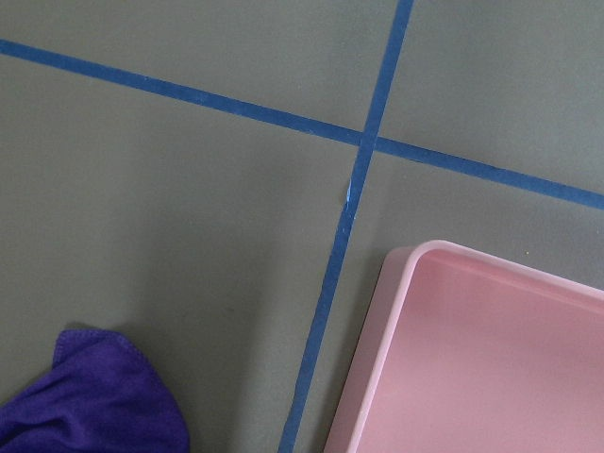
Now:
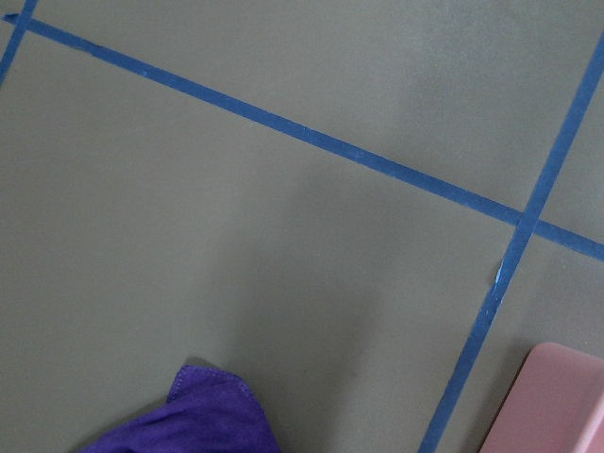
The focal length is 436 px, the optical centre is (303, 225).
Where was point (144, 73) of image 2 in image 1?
out of view
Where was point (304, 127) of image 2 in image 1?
[145, 77]
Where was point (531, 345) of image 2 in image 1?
[385, 253]
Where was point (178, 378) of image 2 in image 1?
[59, 346]
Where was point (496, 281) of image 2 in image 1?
[348, 200]
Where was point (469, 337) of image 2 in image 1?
[330, 255]
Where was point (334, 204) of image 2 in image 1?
[187, 149]
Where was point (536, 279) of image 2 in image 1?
[382, 192]
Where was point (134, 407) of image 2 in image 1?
[20, 382]
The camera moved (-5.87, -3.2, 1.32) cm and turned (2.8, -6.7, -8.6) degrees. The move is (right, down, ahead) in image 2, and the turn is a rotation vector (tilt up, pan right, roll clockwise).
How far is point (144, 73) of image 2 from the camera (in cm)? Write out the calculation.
Same point in image 1: out of view, so can't triangulate
Depth ≈ 32.3 cm
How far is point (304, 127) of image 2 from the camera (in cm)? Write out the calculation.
Same point in image 1: (145, 77)
Lens distortion: small
Without the rotation = (145, 77) rotated by (-2.8, 6.7, 8.6) degrees = (223, 87)
Disparity in x = 223 - 304 = -81 px
Pixels from centre = 223 - 303 = -80 px
Depth = (focal length * move right - pixels from centre * move ahead) / disparity = (436 * (-5.87) - (-80) * 1.32) / (-81) = (-2559.32 - (-105.6)) / (-81) = -2453.72 / (-81) = 30.3 cm
